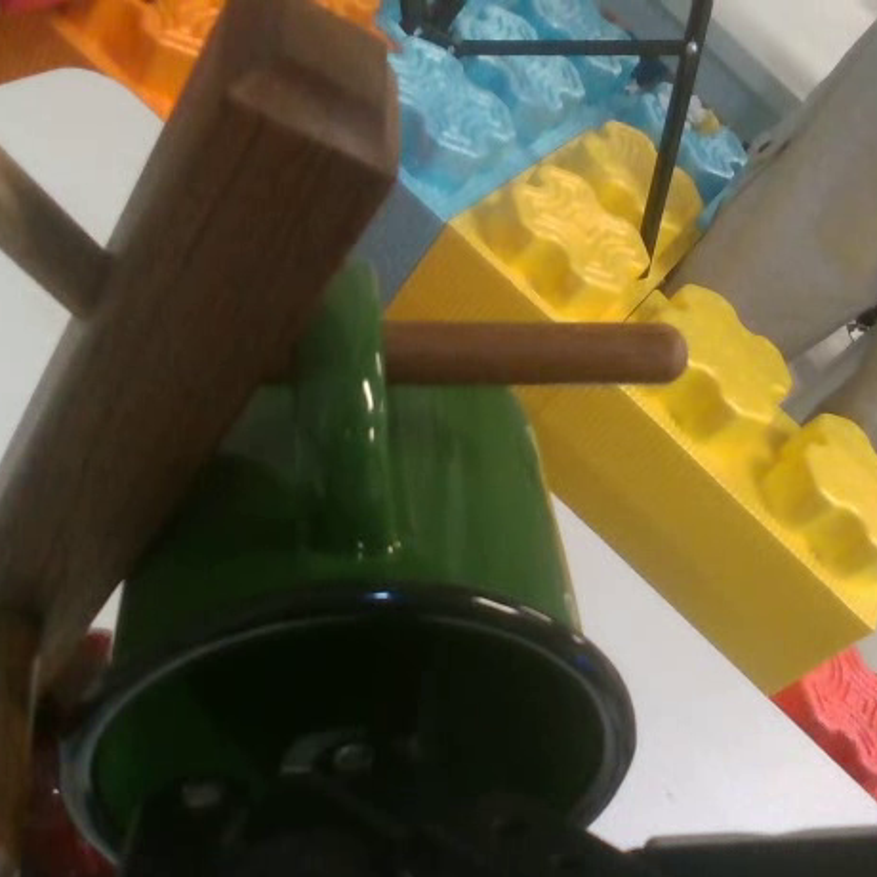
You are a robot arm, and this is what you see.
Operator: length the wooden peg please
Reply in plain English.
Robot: Physically, the wooden peg is about 44 mm in length.
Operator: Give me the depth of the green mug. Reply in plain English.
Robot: The green mug has a depth from the camera of 160 mm.
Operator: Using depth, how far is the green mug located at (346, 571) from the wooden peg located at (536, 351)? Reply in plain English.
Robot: As the crow flies, the green mug to the wooden peg is 42 mm.
